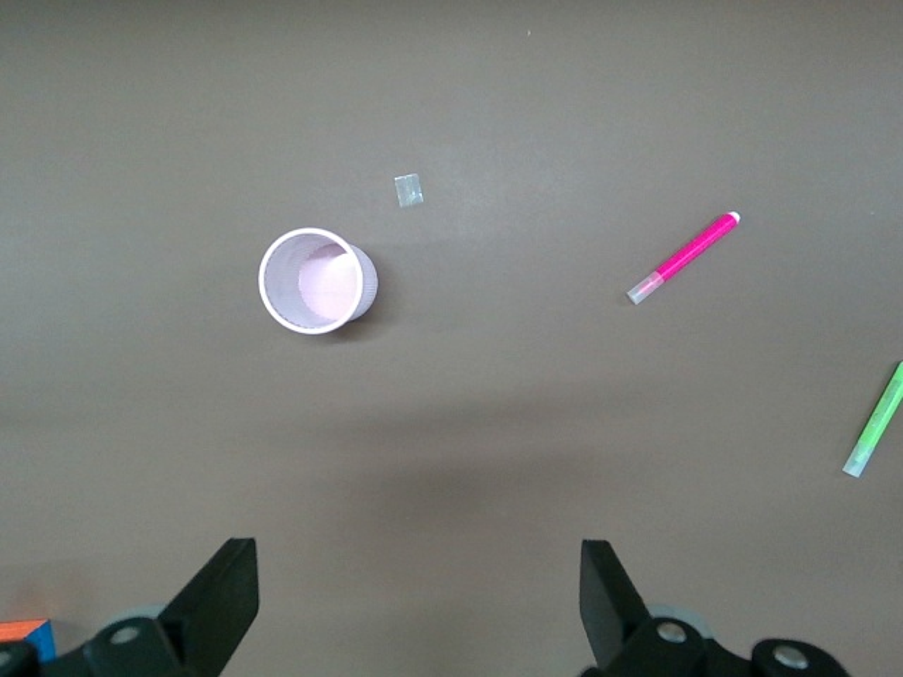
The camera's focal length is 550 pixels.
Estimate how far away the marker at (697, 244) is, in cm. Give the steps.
Actual size ≈ 13.2 cm
Edge pixels: (631, 299), (736, 214)
Size in the image = sqrt((736 - 631)^2 + (299 - 214)^2) = 135 px
Distance from the camera = focal length * actual size / size in the image = 550 * 13.2 / 135 = 53.8 cm
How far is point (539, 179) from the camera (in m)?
0.544
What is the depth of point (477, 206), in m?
0.548
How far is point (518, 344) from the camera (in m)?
0.564
